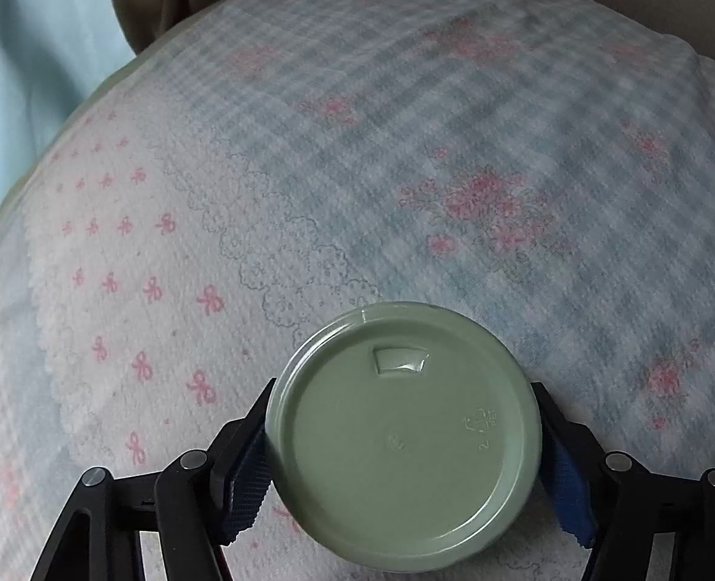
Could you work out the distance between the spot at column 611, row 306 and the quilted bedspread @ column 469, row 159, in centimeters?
8.5 cm
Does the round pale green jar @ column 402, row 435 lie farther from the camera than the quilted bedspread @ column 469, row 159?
Nope
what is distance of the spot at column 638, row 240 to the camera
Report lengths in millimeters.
118 mm
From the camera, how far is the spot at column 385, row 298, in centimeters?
13.7 cm
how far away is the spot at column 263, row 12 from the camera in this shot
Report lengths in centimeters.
25.9 cm
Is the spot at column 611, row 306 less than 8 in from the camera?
Yep
